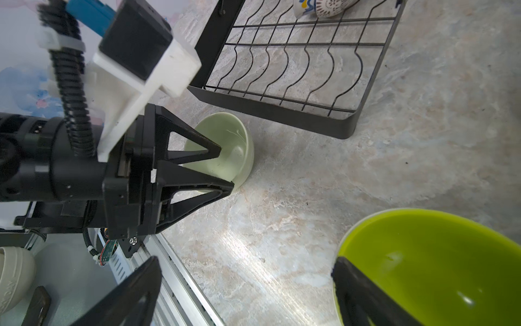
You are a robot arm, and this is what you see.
The left/right gap between the gripper fingers and the lime green bowl seen at column 437, row 263 measures 0.153 m to the right.
Straight-line range from the fingertips to the aluminium rail seen at column 174, row 271: 0.282 m.
Looking down the gripper's axis, the fingertips are behind the lime green bowl seen at column 437, row 263 by 0.038 m.
